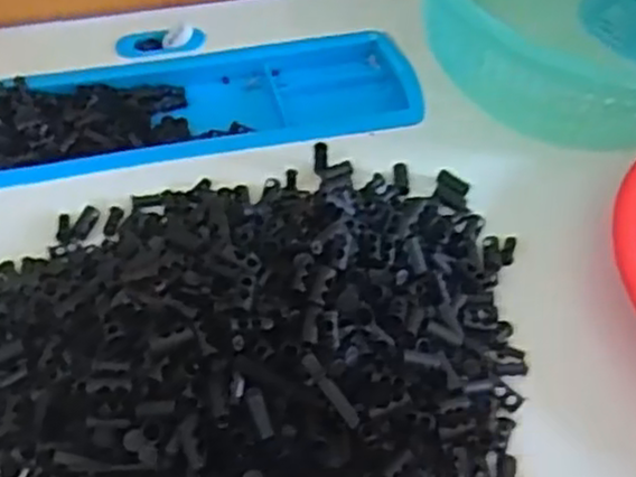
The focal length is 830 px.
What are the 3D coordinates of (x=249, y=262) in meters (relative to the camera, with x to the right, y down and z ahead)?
(-0.030, 0.010, 0.362)

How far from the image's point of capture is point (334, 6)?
58.2 centimetres

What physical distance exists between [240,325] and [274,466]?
0.057 m

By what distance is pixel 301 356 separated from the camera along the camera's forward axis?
1.111ft

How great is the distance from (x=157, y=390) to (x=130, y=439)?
0.070ft

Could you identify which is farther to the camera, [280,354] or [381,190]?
[381,190]

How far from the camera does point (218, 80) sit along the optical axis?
0.540m

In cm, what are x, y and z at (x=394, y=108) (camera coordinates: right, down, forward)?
(4.7, -8.1, 51.4)

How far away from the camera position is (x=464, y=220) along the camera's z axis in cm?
44.4

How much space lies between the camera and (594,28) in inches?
22.68

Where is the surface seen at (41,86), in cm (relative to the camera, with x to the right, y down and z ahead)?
(-17.0, -9.3, 50.9)

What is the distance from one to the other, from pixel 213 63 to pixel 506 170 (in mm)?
207

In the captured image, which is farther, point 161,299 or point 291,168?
point 291,168

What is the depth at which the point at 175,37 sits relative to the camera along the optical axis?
0.552 metres

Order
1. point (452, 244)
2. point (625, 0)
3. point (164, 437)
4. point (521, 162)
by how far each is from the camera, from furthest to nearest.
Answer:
point (625, 0), point (521, 162), point (452, 244), point (164, 437)

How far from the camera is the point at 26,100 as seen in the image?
50.0 centimetres

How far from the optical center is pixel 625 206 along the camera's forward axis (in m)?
0.437

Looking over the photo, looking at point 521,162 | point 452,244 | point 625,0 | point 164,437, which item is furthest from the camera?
point 625,0

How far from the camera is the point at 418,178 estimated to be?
46.6cm

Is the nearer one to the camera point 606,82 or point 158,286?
point 158,286

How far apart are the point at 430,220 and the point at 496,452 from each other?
0.130 metres

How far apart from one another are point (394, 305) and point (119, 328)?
11.9 centimetres

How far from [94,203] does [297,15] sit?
21.9 centimetres
